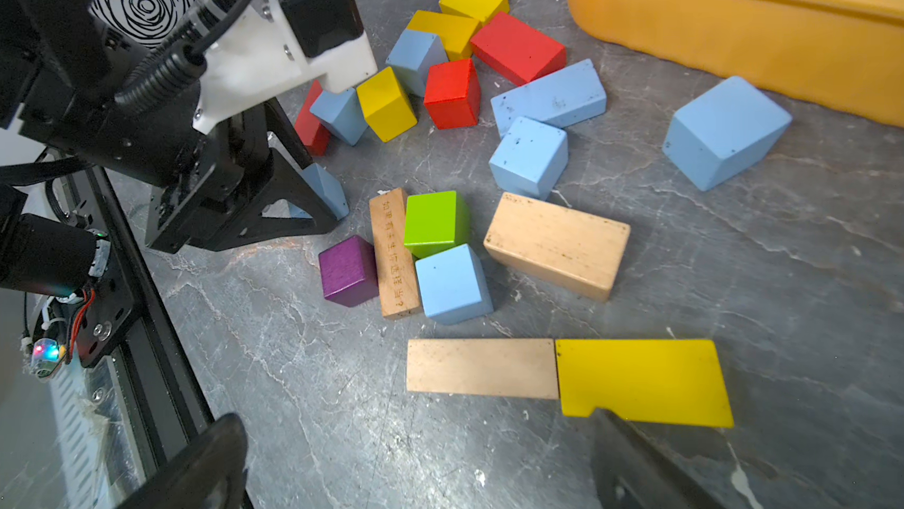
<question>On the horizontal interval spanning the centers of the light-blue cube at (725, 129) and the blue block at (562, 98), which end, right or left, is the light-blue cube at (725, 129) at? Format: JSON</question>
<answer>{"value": "right"}</answer>
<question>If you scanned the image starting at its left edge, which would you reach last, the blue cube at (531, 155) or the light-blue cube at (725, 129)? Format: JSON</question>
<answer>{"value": "the light-blue cube"}</answer>
